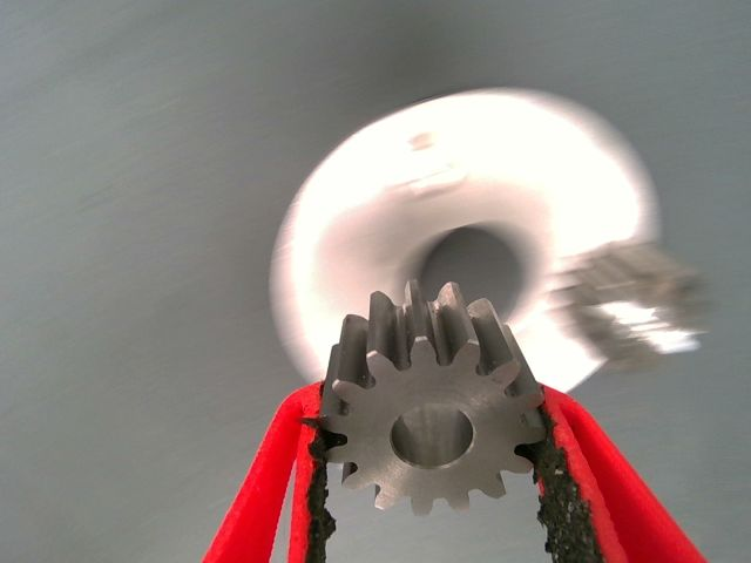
Find the true width of the gear seen at column 434, row 398. In centimeters, please.

~3.9 centimetres

Estimate the camera's range to the gear seen at column 434, row 398. In centimeters, please.

~8.0 centimetres

